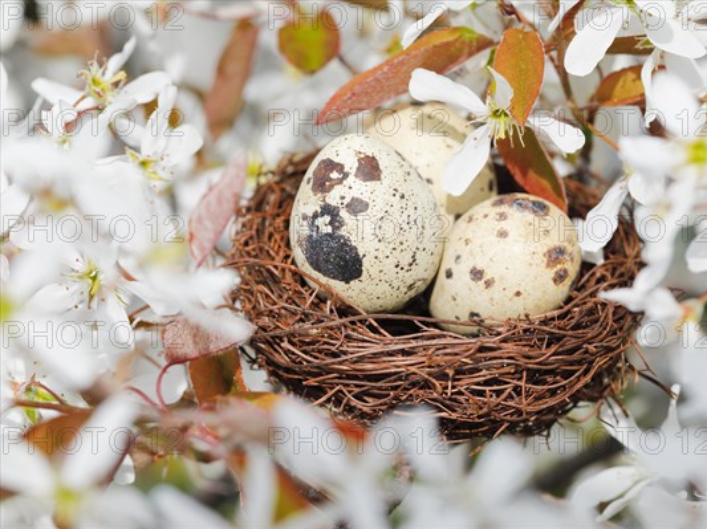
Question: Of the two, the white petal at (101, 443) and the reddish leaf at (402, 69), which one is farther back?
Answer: The reddish leaf

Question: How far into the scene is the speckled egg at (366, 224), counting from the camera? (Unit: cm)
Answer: 28.5cm

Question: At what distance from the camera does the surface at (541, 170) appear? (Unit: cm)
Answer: 30.0cm

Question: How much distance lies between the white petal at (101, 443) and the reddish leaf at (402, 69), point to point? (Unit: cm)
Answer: 10.1cm

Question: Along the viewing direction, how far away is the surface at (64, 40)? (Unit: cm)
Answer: 37.4cm

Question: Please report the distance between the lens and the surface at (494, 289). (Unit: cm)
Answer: 28.6cm

